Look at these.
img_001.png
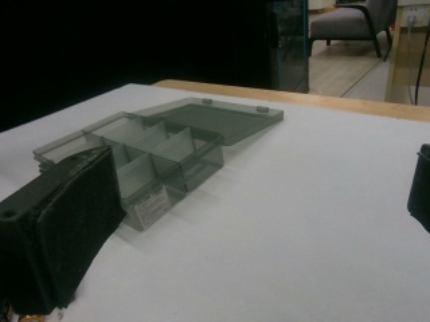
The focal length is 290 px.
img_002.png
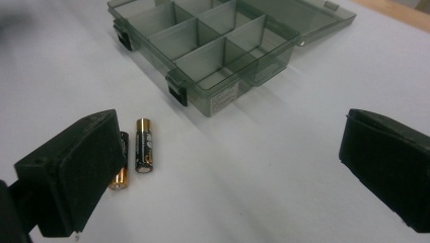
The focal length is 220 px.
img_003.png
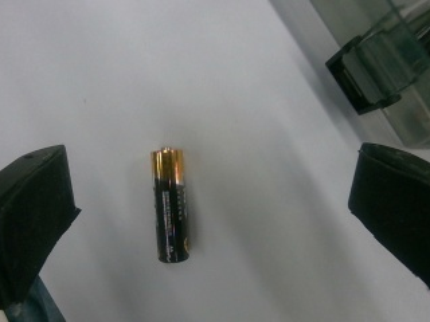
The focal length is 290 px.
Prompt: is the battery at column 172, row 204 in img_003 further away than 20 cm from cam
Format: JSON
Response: {"answer": false}

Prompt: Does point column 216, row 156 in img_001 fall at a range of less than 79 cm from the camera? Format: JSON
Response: {"answer": true}

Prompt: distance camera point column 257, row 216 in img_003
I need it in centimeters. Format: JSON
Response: {"answer_cm": 14}

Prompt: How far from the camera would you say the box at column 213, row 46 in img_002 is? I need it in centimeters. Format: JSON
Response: {"answer_cm": 22}

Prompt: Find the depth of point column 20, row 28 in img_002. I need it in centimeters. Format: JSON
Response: {"answer_cm": 31}

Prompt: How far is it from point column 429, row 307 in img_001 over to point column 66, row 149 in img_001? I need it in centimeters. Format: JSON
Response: {"answer_cm": 41}

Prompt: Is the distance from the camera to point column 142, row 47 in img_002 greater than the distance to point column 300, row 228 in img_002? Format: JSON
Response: {"answer": true}

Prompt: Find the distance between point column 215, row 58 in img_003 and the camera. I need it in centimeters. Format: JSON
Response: {"answer_cm": 13}

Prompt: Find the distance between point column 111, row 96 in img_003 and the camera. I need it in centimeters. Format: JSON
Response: {"answer_cm": 14}

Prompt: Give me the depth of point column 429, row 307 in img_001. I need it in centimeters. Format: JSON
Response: {"answer_cm": 17}

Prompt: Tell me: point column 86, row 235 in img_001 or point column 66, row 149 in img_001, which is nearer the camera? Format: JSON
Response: {"answer": "point column 86, row 235 in img_001"}

